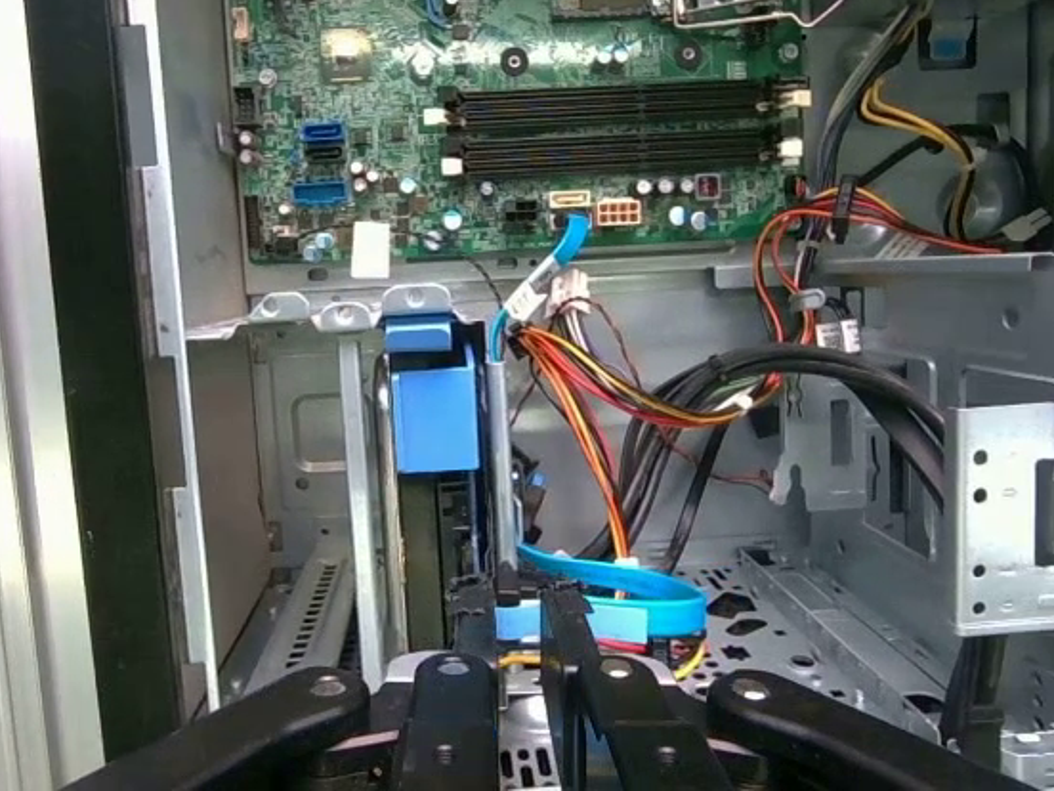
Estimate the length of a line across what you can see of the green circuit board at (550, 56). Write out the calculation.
Real size ≈ 25.0 cm
Endpoints: (232, 69), (802, 47)
Apparent size = √((802 − 232)² + (69 − 47)²) = 570 px
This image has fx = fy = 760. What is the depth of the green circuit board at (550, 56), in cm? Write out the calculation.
Distance = focal length × real size ÷ apparent size = 760 × 25.0 ÷ 570 = 33.3 cm
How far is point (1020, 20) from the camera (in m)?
0.344
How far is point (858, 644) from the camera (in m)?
0.266
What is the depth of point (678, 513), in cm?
36.0
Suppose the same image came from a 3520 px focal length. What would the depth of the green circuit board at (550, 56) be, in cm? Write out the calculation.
Distance = focal length × real size ÷ apparent size = 3520 × 25.0 ÷ 570 = 154.4 cm
